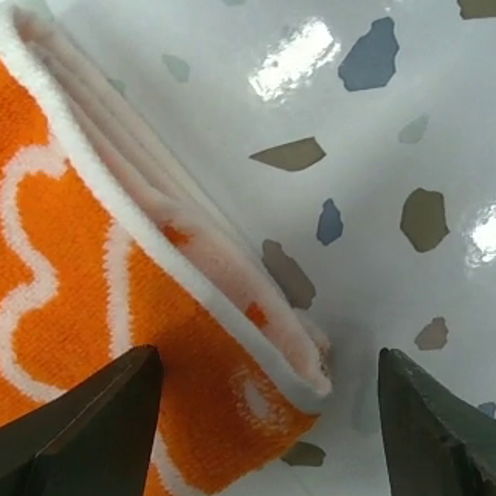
| the orange towel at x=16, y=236 left-right relation to gripper | left |
